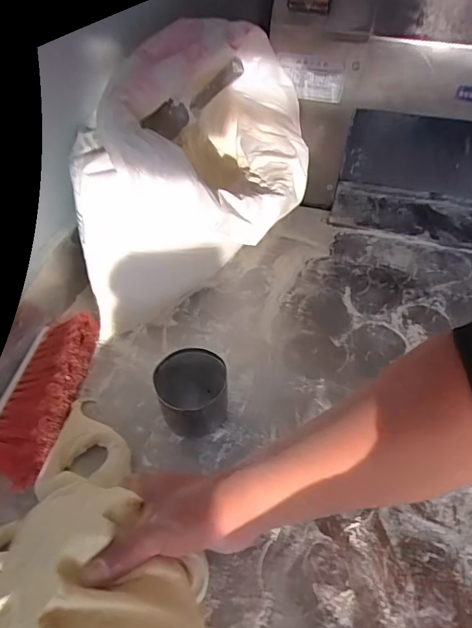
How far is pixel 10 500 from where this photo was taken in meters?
0.451

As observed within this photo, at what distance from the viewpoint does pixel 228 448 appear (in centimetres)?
49.4

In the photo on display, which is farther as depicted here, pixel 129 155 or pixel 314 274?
pixel 314 274

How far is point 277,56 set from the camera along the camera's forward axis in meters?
0.630

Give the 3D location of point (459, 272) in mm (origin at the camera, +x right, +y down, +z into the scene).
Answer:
(358, -67, 691)

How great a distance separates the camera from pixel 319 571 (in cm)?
41.1

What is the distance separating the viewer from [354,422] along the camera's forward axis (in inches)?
12.42

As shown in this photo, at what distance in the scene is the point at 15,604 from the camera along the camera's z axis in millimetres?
315

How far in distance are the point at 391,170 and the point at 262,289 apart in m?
0.422

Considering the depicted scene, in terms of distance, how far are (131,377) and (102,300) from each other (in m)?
0.118

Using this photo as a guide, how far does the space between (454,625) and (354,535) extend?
10.5 centimetres

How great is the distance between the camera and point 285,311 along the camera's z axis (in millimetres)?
624

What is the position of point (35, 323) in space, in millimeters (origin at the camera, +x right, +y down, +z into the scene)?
(-263, 12, 568)

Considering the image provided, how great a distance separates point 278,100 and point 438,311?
387 millimetres

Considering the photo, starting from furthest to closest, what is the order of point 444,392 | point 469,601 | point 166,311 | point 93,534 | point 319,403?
point 166,311 → point 319,403 → point 469,601 → point 93,534 → point 444,392

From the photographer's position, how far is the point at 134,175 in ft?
1.547

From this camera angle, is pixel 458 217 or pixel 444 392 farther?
pixel 458 217

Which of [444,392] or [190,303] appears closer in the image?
[444,392]

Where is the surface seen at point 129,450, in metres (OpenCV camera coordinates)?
(-0.118, 0.152, 0.477)

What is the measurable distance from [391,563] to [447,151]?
0.758 meters

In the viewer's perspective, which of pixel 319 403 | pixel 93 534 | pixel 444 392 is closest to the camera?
pixel 444 392

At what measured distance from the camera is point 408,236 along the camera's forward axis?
0.738 meters

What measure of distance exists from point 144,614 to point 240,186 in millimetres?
484
